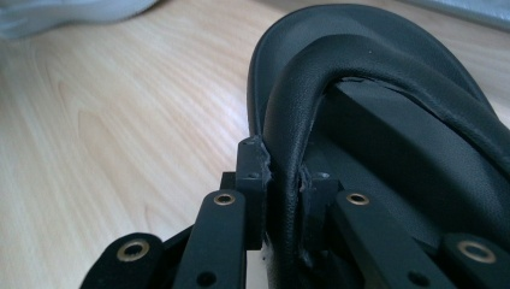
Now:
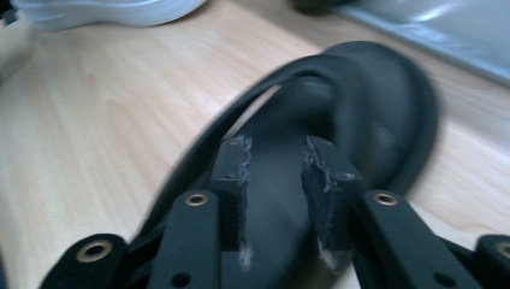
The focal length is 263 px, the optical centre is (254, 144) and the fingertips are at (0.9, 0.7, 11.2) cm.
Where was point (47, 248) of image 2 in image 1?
[22, 287]
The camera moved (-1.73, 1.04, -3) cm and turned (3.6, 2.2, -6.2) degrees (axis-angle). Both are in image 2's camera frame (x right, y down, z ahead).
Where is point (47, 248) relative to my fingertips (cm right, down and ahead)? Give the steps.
Match in image 1: (22, 287)
Lens distortion: small
Without the rotation = (22, 287) rotated by (-3.6, -2.2, 6.2) degrees = (-22, 286)
Disparity in x = -22 − 47 = -69 px
Pixels from centre = -22 − 254 = -276 px
Depth = (focal length × move right − pixels from centre × move ahead) ÷ disparity = (263 × (-1.73) − (-276) × (-3)) ÷ (-69) = (-454.99 − 828) ÷ (-69) = -1282.99 ÷ (-69) = 18.6 cm
Right of the camera ≈ -14.8 cm
Down from the camera ≈ 7.5 cm
From the fingertips = (right, down, depth) − fingertips = (-14.8, 7.5, 18.6) − (0.9, 0.7, 11.2) = (-15.7, 6.8, 7.4) cm
If I closed now, would that point be between the fingertips? no
